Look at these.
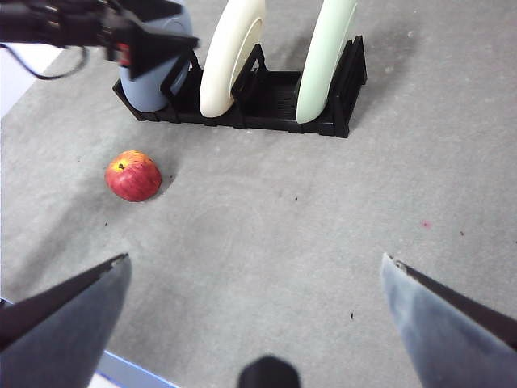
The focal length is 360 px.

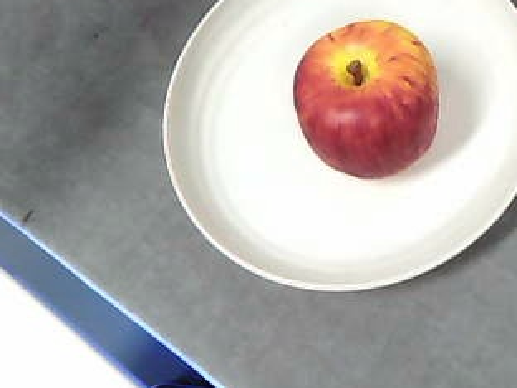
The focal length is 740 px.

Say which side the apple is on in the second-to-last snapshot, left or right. Left.
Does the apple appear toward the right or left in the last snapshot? Right.
